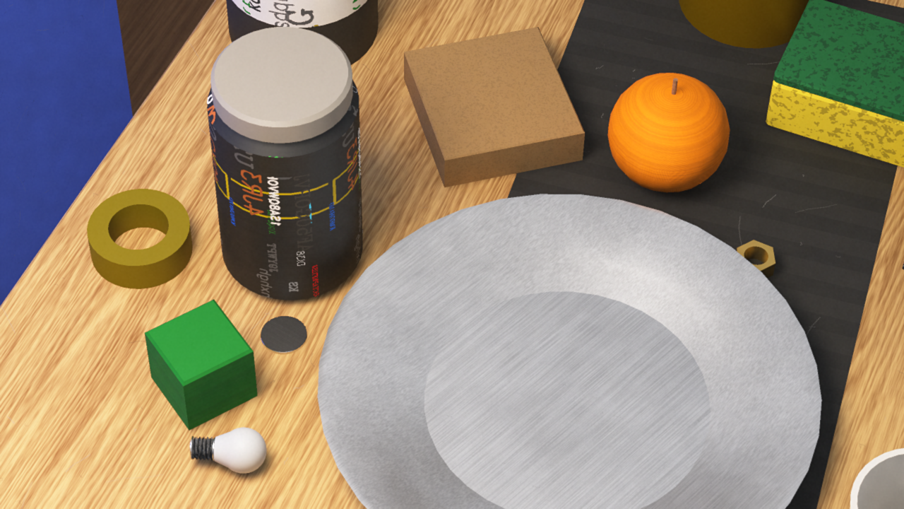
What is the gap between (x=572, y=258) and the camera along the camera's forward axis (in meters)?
1.152

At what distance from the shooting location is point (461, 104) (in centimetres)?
120.6

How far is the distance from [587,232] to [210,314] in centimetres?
21.0

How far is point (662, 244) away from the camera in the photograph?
115.1 cm

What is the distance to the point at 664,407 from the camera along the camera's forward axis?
109.7cm

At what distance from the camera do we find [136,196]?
1165mm

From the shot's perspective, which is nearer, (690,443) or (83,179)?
(690,443)

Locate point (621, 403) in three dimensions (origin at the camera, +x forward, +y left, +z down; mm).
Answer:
(1098, -86, 75)

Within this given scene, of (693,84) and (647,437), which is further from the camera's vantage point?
(693,84)

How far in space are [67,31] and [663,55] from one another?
0.494 metres

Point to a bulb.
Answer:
[232,449]

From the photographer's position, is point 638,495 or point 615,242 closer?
point 638,495

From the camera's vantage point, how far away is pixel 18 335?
3.696 feet

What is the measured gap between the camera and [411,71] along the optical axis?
1.223m

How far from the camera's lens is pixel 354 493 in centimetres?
104.0

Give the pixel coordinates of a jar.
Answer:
[287, 162]

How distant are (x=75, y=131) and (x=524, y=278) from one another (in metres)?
0.580

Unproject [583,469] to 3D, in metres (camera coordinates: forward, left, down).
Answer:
(1.072, -0.065, 0.106)

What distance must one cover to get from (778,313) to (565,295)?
0.367 ft
